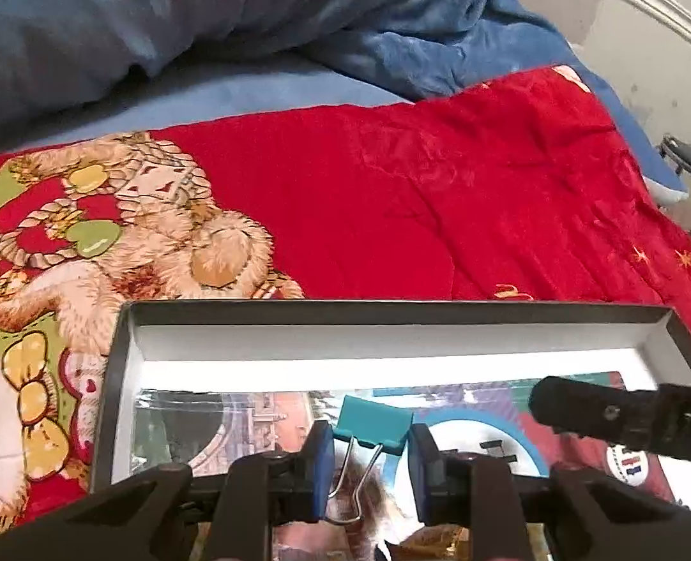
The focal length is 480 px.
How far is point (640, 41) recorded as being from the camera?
40.77 inches

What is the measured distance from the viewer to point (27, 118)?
13.51 inches

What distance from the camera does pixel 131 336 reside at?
18.9cm

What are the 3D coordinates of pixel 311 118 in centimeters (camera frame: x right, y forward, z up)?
(-3.2, 41.6, 14.7)

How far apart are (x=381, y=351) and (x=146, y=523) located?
6.45 inches

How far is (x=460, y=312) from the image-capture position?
227 mm

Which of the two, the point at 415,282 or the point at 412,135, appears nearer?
the point at 415,282

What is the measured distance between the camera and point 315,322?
8.29 inches

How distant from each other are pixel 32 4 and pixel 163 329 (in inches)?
11.44

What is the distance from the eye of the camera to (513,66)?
1.779 feet

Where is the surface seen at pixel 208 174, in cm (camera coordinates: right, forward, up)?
(-9.8, 32.9, 7.7)

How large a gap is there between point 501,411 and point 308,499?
15.2 centimetres

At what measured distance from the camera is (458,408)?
0.708 ft

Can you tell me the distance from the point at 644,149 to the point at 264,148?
0.489 meters

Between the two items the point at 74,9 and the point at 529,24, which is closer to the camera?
the point at 74,9

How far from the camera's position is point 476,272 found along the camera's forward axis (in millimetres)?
308

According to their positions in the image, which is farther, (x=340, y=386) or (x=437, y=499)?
(x=340, y=386)

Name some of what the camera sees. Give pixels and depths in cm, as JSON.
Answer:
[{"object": "teal binder clip", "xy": [373, 418], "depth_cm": 14.5}, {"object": "red teddy-bear blanket", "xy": [439, 201], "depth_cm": 35.7}, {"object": "rumpled blue blanket", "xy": [120, 9], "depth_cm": 31.5}, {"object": "shallow box", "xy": [388, 314], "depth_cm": 21.8}]
